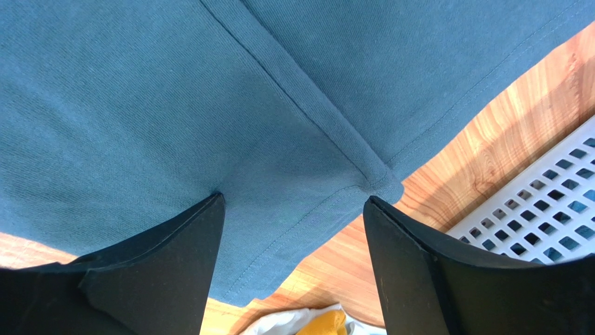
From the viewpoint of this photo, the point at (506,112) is 7.4 in away.
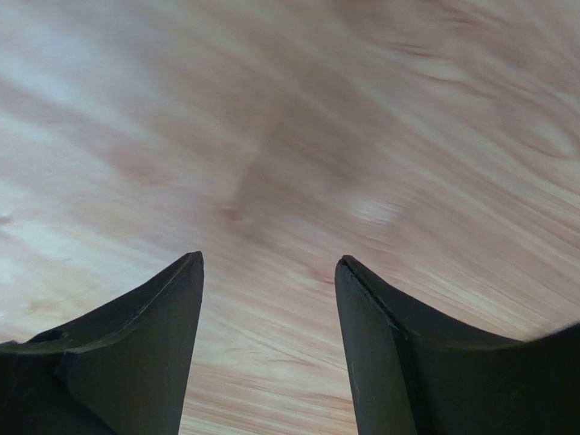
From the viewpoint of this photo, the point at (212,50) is 5.6 in away.
